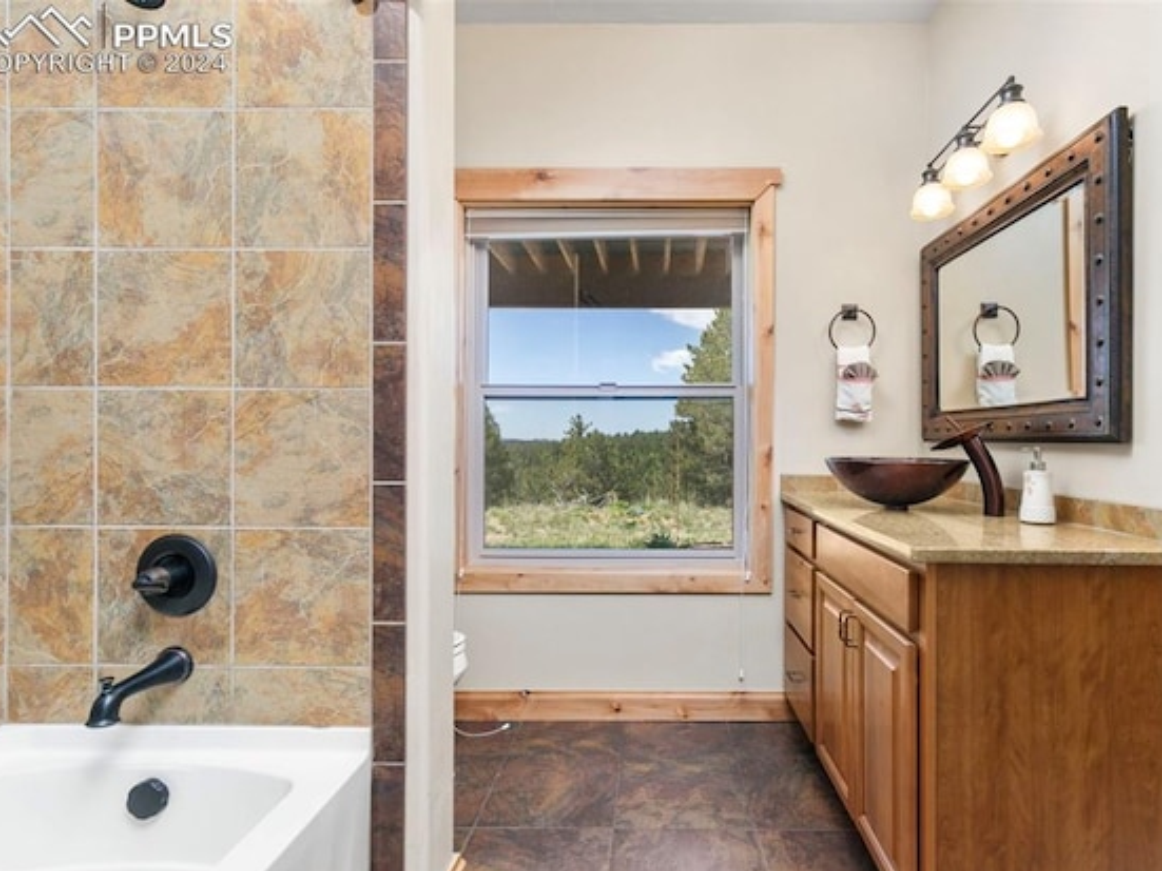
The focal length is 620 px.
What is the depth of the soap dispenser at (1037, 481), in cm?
166.7
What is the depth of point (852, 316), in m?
2.60
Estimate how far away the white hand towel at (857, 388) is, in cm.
252.1
